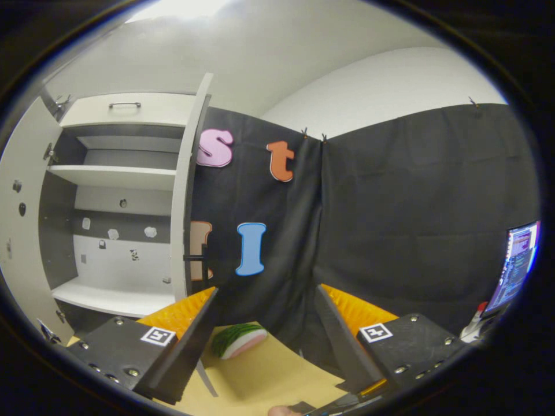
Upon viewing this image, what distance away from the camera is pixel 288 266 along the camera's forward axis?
3.472 feet

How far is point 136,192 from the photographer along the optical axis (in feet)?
1.945

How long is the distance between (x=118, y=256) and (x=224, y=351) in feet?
2.145

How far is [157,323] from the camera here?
2.86 inches

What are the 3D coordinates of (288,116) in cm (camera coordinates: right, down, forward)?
(13.6, -110.6, 176.4)

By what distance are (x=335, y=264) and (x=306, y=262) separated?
193 mm

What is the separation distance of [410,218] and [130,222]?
1217 millimetres

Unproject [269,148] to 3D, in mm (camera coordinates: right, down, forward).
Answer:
(-41, -395, 1030)

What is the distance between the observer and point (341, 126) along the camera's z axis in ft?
3.875

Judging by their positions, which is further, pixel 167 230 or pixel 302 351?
pixel 302 351

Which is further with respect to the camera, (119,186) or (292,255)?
(292,255)

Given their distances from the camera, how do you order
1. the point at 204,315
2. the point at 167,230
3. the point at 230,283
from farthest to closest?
the point at 230,283 > the point at 167,230 > the point at 204,315

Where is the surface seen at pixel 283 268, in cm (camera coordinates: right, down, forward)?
(4.0, 40.3, 104.1)

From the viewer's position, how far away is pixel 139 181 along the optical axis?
0.471 m

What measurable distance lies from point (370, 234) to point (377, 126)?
70.3 cm

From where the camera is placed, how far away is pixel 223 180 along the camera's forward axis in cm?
88.2

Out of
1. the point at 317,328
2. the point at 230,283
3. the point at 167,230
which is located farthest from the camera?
the point at 317,328

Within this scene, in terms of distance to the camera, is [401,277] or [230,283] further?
[230,283]

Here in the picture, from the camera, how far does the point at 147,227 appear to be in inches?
24.45

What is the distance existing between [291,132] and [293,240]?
793 millimetres

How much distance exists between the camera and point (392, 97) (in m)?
0.824

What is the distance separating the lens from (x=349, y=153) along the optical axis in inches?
41.47

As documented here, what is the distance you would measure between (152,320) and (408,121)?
1178mm
